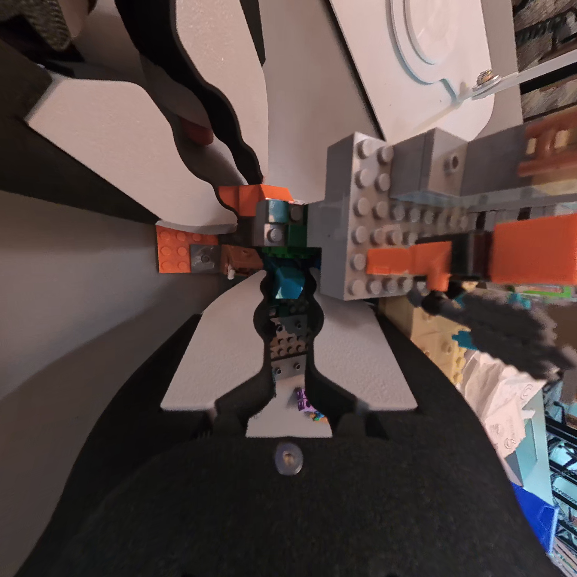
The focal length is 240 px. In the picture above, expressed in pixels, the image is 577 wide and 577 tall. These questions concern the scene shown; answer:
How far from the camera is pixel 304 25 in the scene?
5.92 inches

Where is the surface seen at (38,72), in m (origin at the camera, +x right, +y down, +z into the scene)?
(-0.052, -0.045, 0.050)

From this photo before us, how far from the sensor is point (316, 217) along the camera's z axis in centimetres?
8.6

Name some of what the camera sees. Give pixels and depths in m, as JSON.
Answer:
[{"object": "brown brick", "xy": [240, 256], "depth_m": 0.128}]

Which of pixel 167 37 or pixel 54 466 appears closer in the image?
pixel 167 37

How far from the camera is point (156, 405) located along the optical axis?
2.49 inches

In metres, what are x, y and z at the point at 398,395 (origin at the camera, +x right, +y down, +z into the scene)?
(0.030, 0.029, 0.066)

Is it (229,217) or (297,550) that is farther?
(229,217)

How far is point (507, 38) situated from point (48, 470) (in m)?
0.516

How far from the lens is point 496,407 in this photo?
0.331 m

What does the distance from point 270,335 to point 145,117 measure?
127mm

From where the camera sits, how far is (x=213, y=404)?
0.063 metres

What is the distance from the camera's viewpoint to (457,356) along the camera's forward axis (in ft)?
0.359

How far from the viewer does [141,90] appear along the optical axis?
6.5 centimetres

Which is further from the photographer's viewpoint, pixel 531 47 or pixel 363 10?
pixel 531 47

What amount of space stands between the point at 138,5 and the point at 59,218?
0.091 m

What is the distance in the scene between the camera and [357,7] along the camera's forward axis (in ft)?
0.530

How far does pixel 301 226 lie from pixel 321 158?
108 mm
